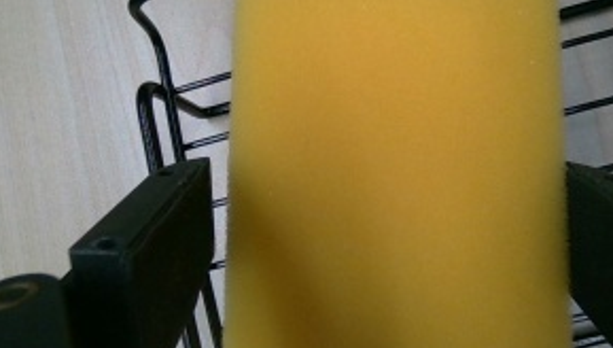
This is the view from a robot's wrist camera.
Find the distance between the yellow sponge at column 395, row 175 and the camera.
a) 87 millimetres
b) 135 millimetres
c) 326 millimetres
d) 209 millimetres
a) 87 millimetres
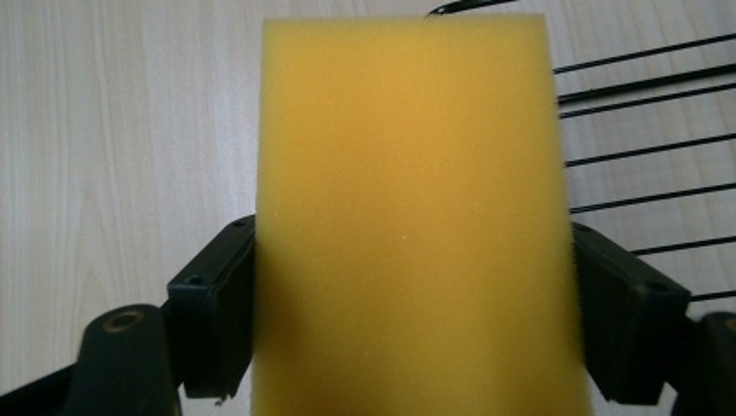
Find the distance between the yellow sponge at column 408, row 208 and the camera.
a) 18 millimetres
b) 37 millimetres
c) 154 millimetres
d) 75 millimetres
d) 75 millimetres
